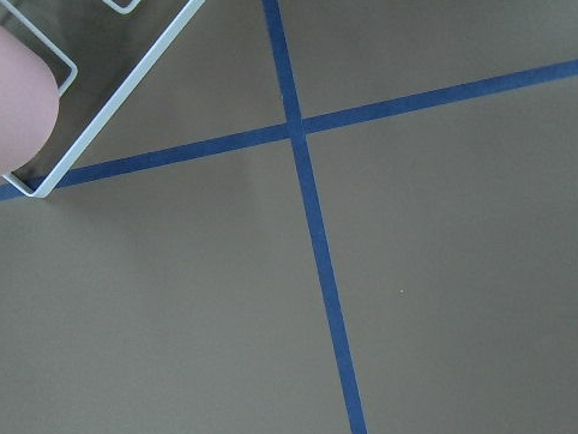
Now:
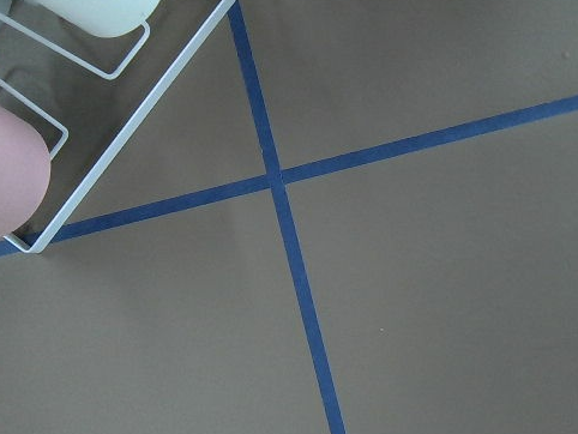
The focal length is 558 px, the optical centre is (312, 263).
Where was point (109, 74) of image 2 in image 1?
[123, 8]
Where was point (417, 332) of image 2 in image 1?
[439, 295]
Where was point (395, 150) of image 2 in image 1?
[423, 102]
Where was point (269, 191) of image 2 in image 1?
[288, 141]
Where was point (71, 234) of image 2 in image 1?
[77, 179]
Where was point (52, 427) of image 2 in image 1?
[53, 381]
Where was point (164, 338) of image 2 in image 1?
[173, 292]
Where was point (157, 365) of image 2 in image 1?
[165, 320]
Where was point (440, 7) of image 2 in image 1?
out of view
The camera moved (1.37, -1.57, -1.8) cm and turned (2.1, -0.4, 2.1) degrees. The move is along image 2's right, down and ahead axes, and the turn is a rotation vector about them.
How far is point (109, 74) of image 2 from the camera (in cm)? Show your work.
Same point in image 1: (123, 8)
Lens distortion: small
With the camera's turn undone = (123, 8) rotated by (-2.1, 0.4, -2.1) degrees = (122, 40)
Shift in y = 40 - 74 = -34 px
Pixels from centre = 40 - 263 = -223 px
Depth = (focal length · move down - pixels from centre · move ahead) / shift = (558 · (-1.57) - (-223) · (-1.8)) / (-34) = (-876.06 - 401.4) / (-34) = -1277.46 / (-34) = 37.6 cm
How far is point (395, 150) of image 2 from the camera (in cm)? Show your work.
Same point in image 1: (423, 102)
Lens distortion: small
With the camera's turn undone = (423, 102) rotated by (-2.1, 0.4, -2.1) degrees = (420, 120)
Shift in y = 120 - 150 = -30 px
Pixels from centre = 120 - 263 = -143 px
Depth = (focal length · move down - pixels from centre · move ahead) / shift = (558 · (-1.57) - (-143) · (-1.8)) / (-30) = (-876.06 - 257.4) / (-30) = -1133.46 / (-30) = 37.8 cm
